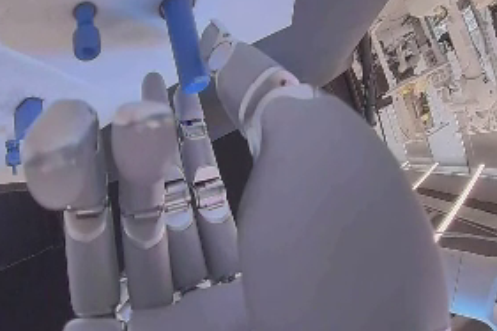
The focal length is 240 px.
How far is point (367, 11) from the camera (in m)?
0.278
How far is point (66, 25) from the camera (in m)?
0.095
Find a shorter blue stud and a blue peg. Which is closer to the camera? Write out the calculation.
Shorter blue stud: at (85, 29), depth ≈ 8.8 cm
Blue peg: at (184, 41), depth ≈ 11.4 cm
Depths: 8.8 < 11.4
Closer to the camera: shorter blue stud
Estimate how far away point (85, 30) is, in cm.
8.8
